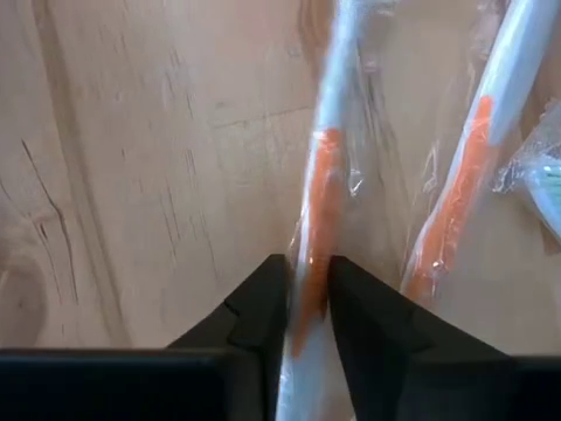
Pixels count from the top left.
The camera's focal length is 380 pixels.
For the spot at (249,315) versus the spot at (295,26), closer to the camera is the spot at (249,315).
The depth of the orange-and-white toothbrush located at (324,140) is 10.1 cm.
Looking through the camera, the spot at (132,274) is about 10.5 cm away.
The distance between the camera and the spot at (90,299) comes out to 10.5 cm.
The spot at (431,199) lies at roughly 10.4 cm from the camera.
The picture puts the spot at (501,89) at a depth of 10.2 cm.
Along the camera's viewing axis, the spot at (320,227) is 10.0 cm out.
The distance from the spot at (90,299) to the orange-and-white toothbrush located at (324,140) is 7.8 cm.
